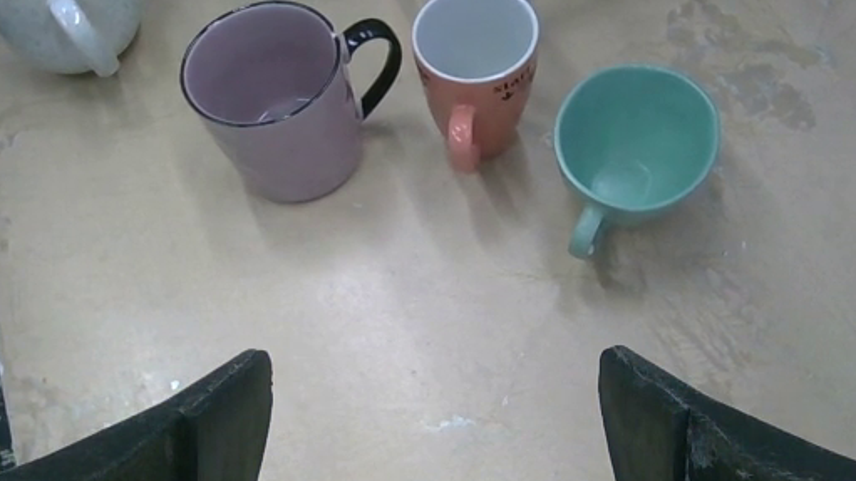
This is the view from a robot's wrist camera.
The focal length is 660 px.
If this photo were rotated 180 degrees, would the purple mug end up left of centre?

no

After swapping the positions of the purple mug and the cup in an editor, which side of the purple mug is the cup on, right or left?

left

